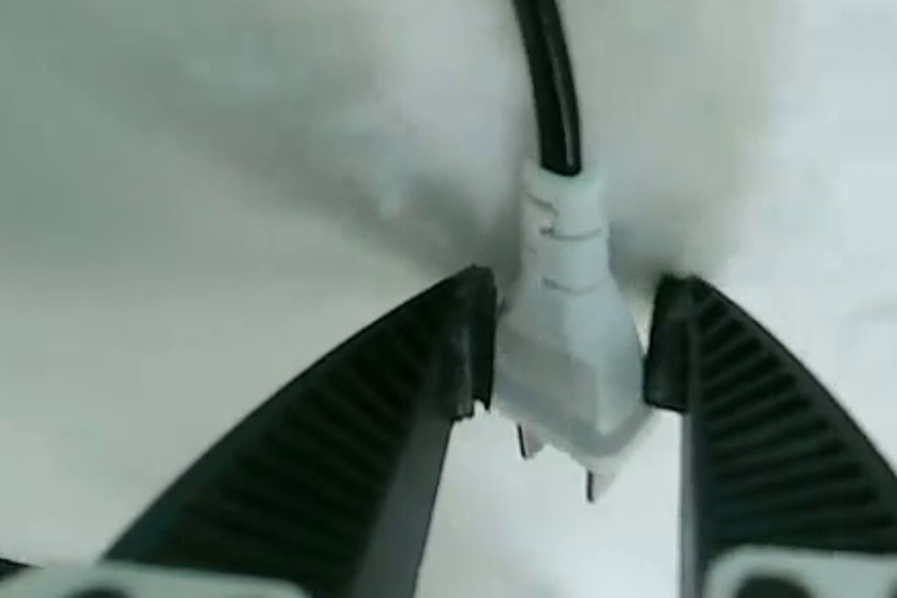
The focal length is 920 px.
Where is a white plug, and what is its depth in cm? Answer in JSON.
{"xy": [567, 383], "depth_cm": 11.9}
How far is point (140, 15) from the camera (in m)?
0.09
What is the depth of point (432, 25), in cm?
8.9
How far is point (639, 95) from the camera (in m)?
0.09
